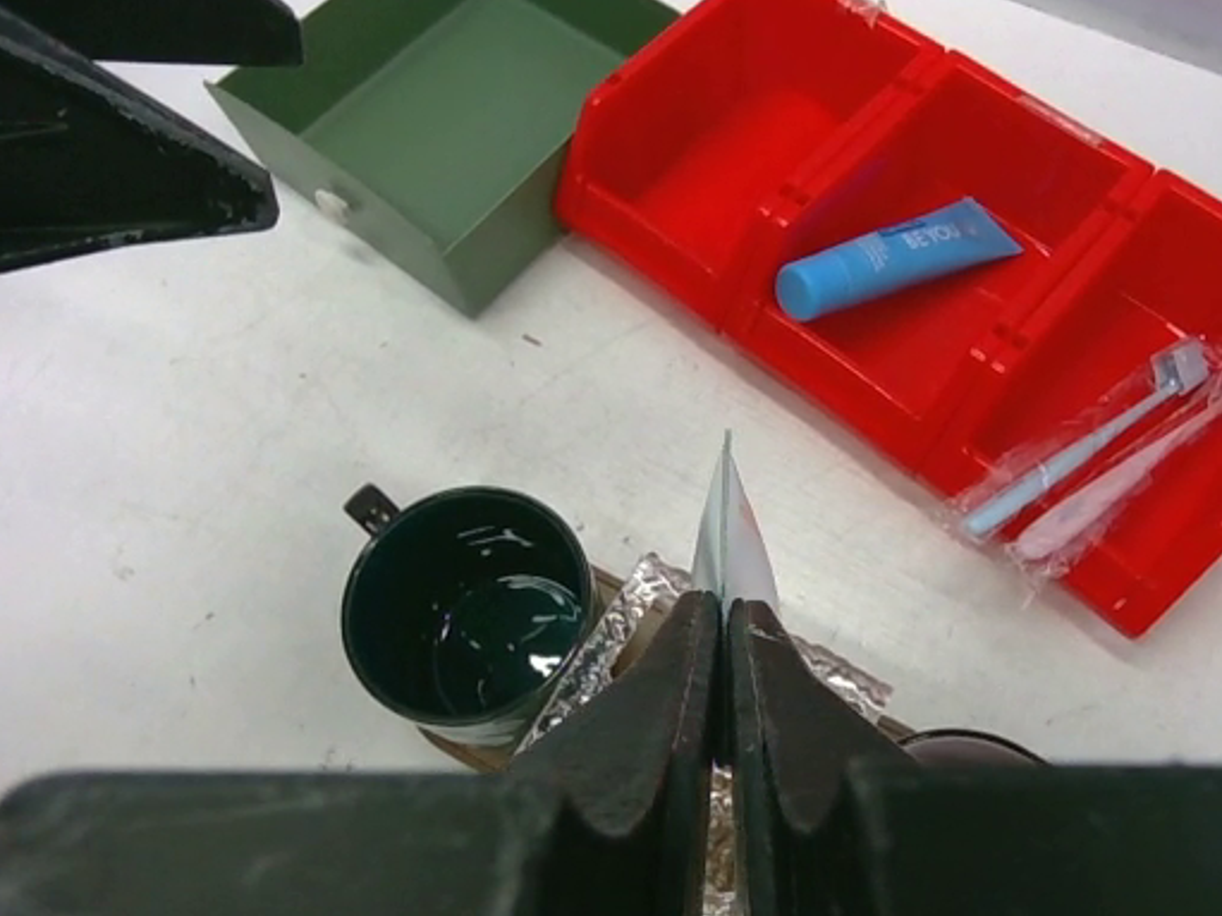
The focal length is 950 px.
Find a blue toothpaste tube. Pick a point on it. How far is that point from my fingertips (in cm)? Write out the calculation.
Where the fingertips would meet: pixel (720, 620), depth ~ 14.9 cm
Blue toothpaste tube: pixel (952, 240), depth ~ 47.4 cm
Ahead = object depth - fingertip depth = 47.4 - 14.9 = 32.5 cm
Right of the fingertips ~ 11.1 cm
Down from the fingertips ~ -15.1 cm
Straight-line distance = sqrt(ahead**2 + right**2 + down**2) = sqrt(32.5**2 + 11.1**2 + (-15.1)**2) = 37.5 cm
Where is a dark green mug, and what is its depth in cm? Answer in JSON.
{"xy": [469, 589], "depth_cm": 40.5}
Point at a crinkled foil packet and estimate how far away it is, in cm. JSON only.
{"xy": [656, 582], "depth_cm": 33.2}
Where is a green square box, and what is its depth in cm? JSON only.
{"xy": [426, 115], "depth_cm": 56.5}
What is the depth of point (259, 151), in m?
0.533
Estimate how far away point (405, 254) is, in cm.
49.4
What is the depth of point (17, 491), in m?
0.480
